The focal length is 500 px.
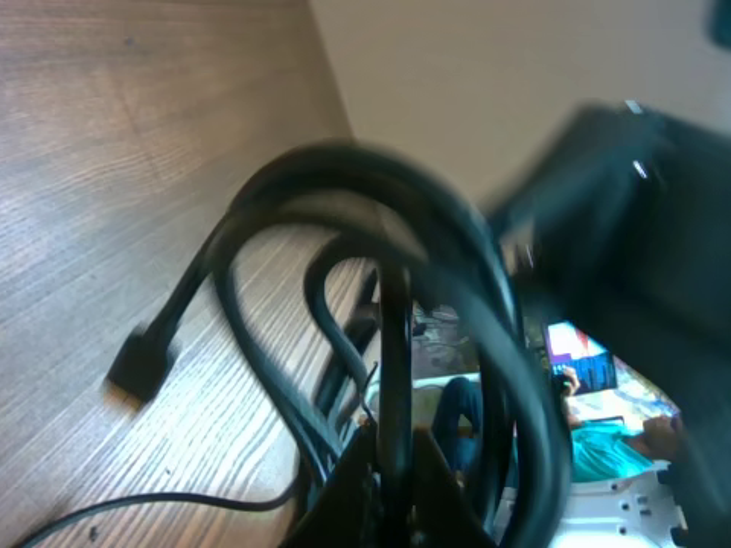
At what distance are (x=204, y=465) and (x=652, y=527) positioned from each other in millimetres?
356

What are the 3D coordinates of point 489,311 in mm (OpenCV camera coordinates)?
(25, 8, 98)

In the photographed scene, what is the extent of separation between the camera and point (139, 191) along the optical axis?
1.295ft

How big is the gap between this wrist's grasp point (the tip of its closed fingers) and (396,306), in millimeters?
28

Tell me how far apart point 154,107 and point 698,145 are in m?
0.42

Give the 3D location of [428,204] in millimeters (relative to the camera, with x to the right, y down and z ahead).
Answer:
(12, -13, 94)

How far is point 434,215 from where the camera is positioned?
0.09 meters

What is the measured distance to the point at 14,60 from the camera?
0.32 metres

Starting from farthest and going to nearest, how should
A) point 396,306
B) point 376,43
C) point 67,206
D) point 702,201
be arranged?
point 376,43
point 67,206
point 702,201
point 396,306

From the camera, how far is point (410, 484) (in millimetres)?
72

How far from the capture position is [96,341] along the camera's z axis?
1.114 feet

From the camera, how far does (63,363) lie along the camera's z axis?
31.5 cm

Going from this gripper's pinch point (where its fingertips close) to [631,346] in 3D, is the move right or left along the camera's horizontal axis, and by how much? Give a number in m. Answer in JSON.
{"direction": "right", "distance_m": 0.067}

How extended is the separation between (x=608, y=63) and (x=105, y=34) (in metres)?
0.62

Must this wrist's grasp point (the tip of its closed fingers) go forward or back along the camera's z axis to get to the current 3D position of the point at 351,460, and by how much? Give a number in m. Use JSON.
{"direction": "back", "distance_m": 0.018}

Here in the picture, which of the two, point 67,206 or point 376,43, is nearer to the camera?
point 67,206

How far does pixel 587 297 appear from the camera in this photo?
0.444 ft

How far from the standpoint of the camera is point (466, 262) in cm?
9.5

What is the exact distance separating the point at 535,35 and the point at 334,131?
324 millimetres

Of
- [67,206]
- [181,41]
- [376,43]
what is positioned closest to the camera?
[67,206]

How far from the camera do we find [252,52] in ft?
1.90

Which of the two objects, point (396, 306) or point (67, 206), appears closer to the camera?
point (396, 306)

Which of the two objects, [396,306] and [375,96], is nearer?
[396,306]

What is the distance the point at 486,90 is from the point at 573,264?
0.69m

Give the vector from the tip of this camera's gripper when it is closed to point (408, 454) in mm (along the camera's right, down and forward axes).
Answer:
(2, -6, -19)

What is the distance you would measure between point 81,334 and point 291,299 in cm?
26.5

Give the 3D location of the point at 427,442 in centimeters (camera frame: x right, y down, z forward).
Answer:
(1.1, 2.9, 8.4)
